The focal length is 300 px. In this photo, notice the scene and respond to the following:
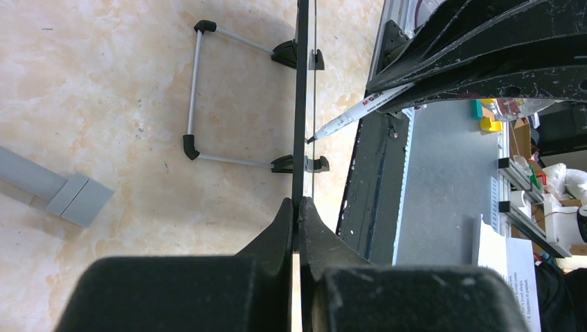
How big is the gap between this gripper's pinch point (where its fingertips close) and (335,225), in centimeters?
26.9

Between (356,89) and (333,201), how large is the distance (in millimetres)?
193

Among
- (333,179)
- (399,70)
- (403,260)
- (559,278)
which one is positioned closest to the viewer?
(399,70)

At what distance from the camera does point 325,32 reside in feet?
1.517

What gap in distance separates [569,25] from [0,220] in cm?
35.2

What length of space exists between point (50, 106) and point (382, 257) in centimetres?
42.8

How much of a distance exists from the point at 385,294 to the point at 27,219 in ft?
0.921

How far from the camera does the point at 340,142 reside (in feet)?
1.445

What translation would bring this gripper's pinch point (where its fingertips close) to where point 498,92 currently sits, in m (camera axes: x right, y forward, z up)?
(0.113, 0.018, 0.061)

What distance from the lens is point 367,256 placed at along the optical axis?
0.430m

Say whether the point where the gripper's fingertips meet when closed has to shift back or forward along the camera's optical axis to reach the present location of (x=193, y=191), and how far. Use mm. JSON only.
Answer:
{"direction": "forward", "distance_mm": 146}

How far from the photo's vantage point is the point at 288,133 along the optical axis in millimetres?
382

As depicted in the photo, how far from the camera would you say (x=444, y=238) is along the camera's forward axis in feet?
1.851

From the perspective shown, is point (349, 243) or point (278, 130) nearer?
point (278, 130)

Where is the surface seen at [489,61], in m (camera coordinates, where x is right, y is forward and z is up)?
(0.105, 0.162, 0.057)

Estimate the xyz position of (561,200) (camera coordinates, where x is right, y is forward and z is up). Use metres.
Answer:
(0.874, 0.981, -0.114)

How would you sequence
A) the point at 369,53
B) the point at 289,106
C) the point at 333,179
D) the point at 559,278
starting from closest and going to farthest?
the point at 289,106 → the point at 333,179 → the point at 369,53 → the point at 559,278

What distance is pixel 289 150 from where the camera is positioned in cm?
37.9

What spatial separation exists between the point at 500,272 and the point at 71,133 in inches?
31.54

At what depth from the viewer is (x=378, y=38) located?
0.550 metres

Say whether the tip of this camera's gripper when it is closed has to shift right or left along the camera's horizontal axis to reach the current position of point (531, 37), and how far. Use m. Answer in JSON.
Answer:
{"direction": "right", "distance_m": 0.110}

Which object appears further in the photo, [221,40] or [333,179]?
[333,179]

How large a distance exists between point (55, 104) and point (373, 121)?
40.9 centimetres

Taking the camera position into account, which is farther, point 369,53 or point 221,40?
point 369,53

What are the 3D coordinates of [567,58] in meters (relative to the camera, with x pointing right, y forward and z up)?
(0.126, 0.139, 0.051)

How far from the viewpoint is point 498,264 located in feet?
2.167

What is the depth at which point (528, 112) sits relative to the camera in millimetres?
784
